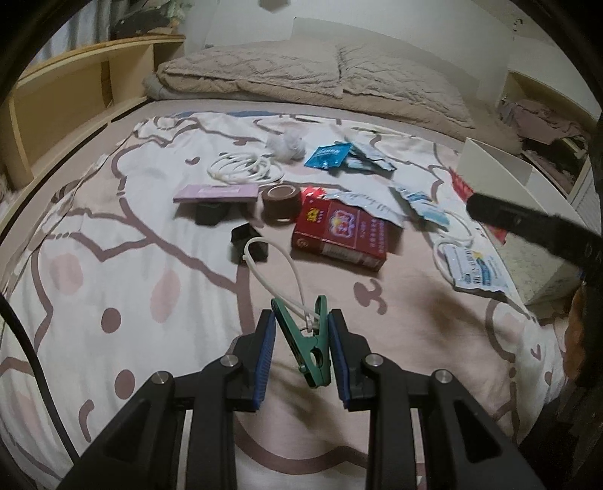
If the true camera distance of the green clothes peg were mistakenly recorded as the distance of the brown tape roll, would the recorded value for the brown tape roll be too low or too high?
A. too high
B. too low
Answer: B. too low
Reading this photo left to right like a line of text, which comes first, the green clothes peg or the purple card @ <195, 193>?
A. the purple card
B. the green clothes peg
Answer: A. the purple card
If a caption for this image read 'the purple card @ <195, 193> is on the right, the green clothes peg is on the left', would the caption contain an error?
A. yes
B. no
Answer: A. yes
If y grows downward from the top of the photo, does the green clothes peg have a bigger y than the purple card @ <195, 193>?
A. yes
B. no
Answer: A. yes
If the gripper ignored the item closer to the image's bottom edge, which of the green clothes peg or the purple card @ <195, 193> would it pick?
A. the purple card
B. the green clothes peg
Answer: A. the purple card
